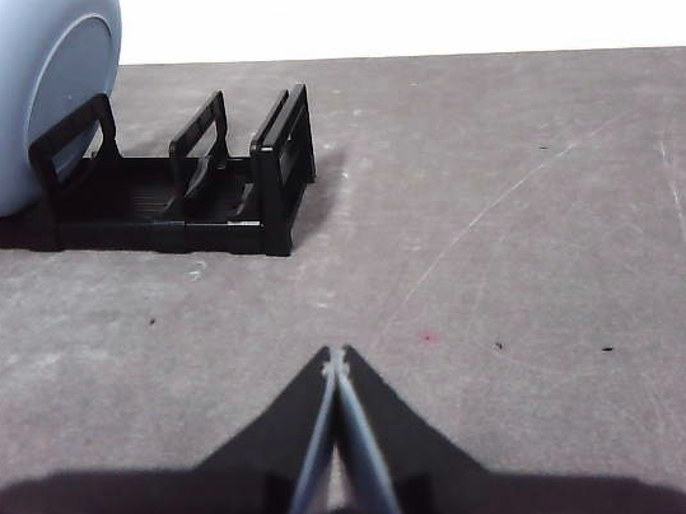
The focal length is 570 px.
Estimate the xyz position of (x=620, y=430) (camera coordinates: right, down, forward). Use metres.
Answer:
(0.122, 0.076, 0.256)

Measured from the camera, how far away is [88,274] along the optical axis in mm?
380

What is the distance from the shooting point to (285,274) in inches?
14.47

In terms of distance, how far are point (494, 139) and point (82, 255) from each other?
13.87 inches

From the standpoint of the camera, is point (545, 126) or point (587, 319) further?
point (545, 126)

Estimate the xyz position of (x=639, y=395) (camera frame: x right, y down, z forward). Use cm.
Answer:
(13.8, 6.4, 27.1)

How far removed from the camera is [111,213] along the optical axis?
0.42m

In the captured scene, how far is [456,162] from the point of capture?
1.581 feet

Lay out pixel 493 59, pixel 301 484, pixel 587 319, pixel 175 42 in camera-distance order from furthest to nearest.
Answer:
pixel 175 42 → pixel 493 59 → pixel 587 319 → pixel 301 484

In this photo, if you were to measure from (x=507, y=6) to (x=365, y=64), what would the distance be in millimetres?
182

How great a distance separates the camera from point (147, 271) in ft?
1.24

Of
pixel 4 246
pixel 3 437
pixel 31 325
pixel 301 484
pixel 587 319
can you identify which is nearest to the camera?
pixel 301 484

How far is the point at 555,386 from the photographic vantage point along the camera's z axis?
278 mm

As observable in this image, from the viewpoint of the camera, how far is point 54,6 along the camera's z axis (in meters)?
0.33

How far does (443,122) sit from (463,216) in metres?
0.17

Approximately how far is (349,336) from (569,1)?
1.879 feet

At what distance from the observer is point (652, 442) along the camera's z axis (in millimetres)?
250

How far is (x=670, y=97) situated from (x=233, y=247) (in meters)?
0.45

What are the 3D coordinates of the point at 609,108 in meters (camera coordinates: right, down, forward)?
(0.253, -0.141, 0.549)

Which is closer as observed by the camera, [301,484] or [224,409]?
[301,484]

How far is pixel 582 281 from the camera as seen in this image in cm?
34.1

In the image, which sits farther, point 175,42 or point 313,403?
point 175,42

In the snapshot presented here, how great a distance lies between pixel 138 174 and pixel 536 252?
0.32 m
